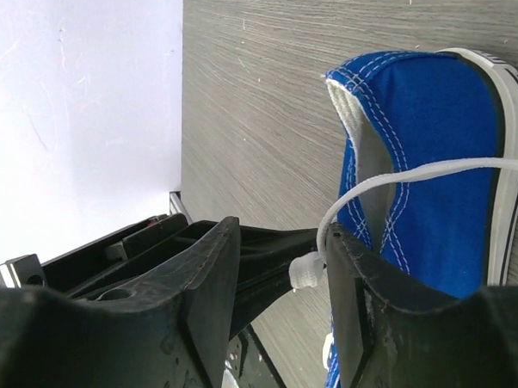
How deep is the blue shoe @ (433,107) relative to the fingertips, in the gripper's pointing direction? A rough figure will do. That'd be 3 cm.
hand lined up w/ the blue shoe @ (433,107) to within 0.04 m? No
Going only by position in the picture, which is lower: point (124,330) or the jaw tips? In the picture, point (124,330) appears lower than the jaw tips.
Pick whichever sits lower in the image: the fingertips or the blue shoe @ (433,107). The fingertips are lower in the image.
